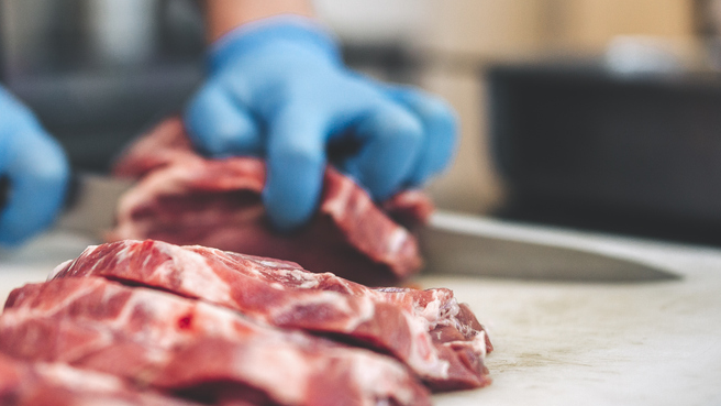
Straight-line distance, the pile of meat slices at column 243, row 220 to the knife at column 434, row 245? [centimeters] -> approx 9.0cm
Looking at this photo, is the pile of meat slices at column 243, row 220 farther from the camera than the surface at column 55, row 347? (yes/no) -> Yes.
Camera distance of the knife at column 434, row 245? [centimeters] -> It's roughly 69.5cm from the lens.
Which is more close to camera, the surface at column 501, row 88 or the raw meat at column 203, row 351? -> the raw meat at column 203, row 351
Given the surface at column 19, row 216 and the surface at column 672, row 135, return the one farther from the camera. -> The surface at column 672, row 135, by depth.
